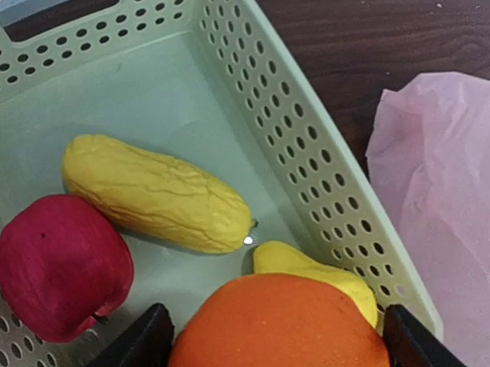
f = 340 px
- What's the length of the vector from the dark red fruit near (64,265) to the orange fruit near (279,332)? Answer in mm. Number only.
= 108
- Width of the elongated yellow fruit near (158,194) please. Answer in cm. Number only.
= 4.7
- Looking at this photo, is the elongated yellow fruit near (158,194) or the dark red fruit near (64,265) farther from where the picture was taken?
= elongated yellow fruit
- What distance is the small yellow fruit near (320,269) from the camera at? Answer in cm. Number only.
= 18.1
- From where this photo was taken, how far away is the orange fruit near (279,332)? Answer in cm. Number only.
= 7.4
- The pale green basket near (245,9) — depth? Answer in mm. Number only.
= 189
